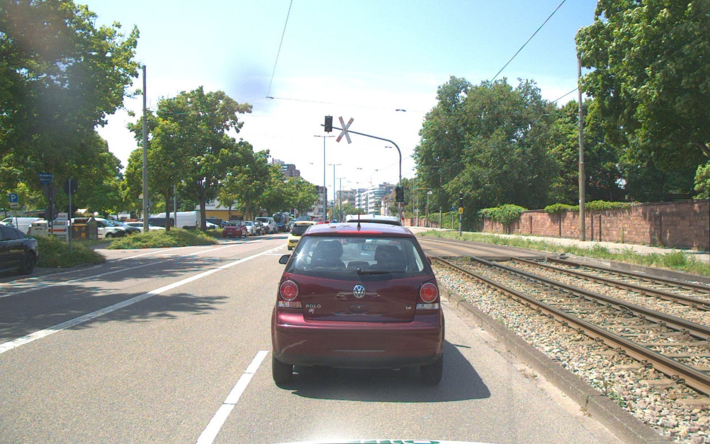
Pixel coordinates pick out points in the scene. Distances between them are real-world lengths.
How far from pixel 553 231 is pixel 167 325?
3895 centimetres

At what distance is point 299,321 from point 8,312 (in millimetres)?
7020

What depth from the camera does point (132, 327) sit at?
833cm

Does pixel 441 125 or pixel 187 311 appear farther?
pixel 441 125

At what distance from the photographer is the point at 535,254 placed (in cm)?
2544

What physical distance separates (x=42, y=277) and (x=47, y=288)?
147 inches

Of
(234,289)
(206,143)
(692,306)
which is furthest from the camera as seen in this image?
(206,143)

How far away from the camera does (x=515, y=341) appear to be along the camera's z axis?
7372 millimetres

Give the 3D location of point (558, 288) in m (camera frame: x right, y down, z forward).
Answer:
(4.67, 1.57, 14.06)

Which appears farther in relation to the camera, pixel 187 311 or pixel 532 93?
pixel 532 93

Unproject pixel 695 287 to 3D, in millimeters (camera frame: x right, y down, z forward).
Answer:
(7680, 1518, 13711)

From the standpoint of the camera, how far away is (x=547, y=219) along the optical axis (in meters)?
45.0

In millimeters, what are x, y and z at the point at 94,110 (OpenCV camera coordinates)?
(-9386, -3607, 21002)

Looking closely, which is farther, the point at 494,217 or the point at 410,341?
the point at 494,217

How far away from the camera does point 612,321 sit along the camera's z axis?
377 inches

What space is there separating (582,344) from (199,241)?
3464cm

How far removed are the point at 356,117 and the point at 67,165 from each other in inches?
977

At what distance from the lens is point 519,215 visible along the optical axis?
5234 cm

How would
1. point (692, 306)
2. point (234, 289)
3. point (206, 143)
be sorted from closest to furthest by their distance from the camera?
point (692, 306) → point (234, 289) → point (206, 143)

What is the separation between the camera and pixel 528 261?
2192 centimetres

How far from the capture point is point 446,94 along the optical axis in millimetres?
72505

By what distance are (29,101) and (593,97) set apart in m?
24.6

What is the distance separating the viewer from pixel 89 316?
9065mm
